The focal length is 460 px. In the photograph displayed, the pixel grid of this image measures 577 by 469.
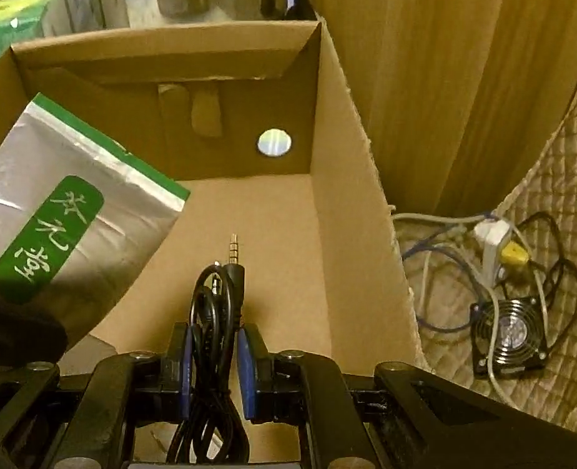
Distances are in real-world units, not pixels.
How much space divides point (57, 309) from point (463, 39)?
2.155ft

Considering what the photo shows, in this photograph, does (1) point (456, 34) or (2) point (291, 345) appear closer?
(2) point (291, 345)

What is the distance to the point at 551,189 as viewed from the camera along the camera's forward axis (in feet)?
2.138

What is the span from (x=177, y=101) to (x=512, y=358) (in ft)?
1.831

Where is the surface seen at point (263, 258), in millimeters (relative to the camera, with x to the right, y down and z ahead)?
(-16, 16, 312)

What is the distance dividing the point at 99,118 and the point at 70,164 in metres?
0.162

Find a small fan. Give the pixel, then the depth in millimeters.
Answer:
(508, 333), 608 millimeters

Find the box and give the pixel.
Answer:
[352,189]

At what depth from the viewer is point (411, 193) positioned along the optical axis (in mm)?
851

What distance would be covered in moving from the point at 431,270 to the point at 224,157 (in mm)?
472

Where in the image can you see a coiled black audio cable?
(218, 290)

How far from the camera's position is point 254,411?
101mm

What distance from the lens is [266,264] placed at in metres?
0.309

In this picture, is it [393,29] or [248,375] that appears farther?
[393,29]

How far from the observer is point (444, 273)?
707 mm

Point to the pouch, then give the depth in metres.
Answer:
(52, 240), 0.143 metres

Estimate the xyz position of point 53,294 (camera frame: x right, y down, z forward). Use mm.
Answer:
(-77, 21, 140)

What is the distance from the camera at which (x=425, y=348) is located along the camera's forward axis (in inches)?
25.15

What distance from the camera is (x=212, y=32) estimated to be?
26.4 centimetres

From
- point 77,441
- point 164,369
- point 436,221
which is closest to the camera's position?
point 77,441

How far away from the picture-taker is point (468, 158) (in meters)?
0.792
